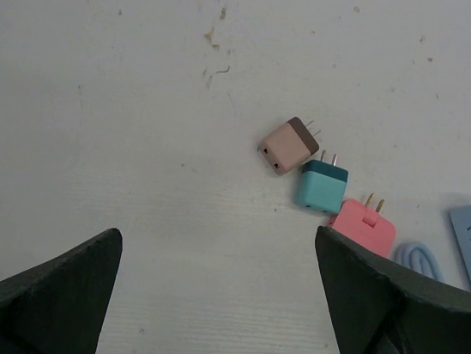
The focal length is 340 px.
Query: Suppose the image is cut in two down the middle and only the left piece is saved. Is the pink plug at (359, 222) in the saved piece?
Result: no
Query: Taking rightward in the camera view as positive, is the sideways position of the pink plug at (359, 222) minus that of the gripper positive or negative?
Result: positive
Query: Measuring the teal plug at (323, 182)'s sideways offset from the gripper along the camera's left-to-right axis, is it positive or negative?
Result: positive
